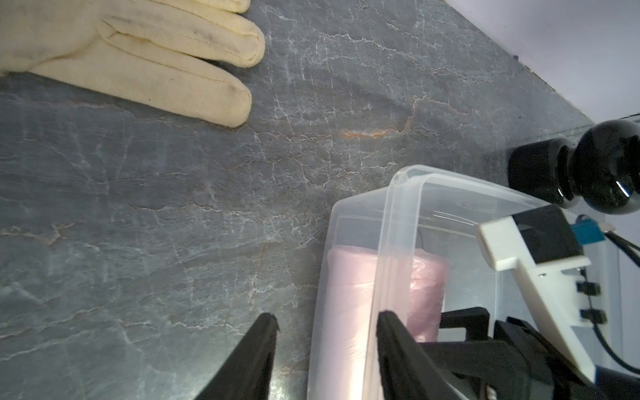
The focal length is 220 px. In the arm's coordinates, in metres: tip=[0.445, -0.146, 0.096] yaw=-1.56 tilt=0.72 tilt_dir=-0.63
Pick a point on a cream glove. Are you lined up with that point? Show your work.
Cream glove: pixel (139, 52)
Where the gripper would land if it went straight down: (271, 280)
Gap right in the picture ~ -0.083 m
Gap up in the picture ~ 0.132 m
Picture right, in the arm's axes = (cos(yaw), sin(yaw)) = (cos(-1.56), sin(-1.56)) = (0.011, -1.000)
Picture up, in the arm's axes = (-sin(yaw), cos(yaw)) = (1.000, 0.011)
Move = gap right * picture right + gap up * picture up = -0.083 * (0.011, -1.000) + 0.132 * (1.000, 0.011) = (0.131, 0.084) m
New position = tip + move = (0.445, -0.146) + (0.131, 0.084) = (0.576, -0.062) m
Length of the move = sqrt(0.131**2 + 0.084**2) = 0.156 m
Lined up (within 0.02 m)? 0.156 >= 0.02, so no
